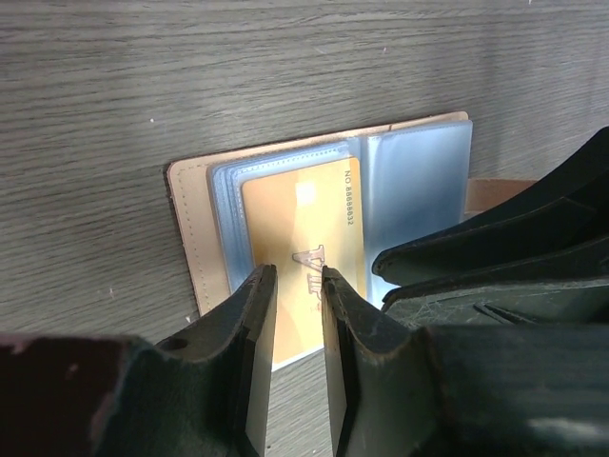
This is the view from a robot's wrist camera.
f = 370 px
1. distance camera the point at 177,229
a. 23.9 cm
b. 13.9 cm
b.
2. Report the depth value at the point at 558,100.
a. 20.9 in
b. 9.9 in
b.
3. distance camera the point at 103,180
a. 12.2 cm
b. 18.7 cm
a.
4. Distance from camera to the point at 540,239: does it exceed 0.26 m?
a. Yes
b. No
b.
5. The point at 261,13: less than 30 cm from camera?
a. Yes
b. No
a.
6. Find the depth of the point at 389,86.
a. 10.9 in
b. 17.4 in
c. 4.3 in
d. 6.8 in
d.
